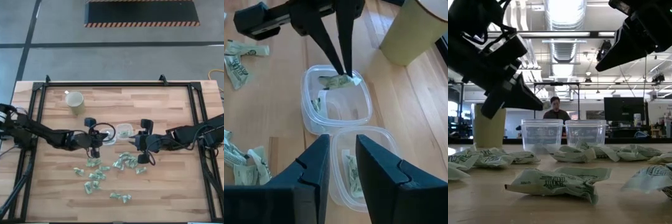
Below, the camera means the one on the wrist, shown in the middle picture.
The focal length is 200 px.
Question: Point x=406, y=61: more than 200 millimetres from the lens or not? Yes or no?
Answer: Yes

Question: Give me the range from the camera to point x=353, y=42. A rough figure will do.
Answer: 406 millimetres

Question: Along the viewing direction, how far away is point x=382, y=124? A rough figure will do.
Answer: 324 millimetres

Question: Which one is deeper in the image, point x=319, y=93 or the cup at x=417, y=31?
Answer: The cup at x=417, y=31

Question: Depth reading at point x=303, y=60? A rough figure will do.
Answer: 331 millimetres

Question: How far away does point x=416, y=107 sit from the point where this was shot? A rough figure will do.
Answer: 374 millimetres

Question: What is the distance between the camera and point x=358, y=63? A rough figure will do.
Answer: 378 millimetres

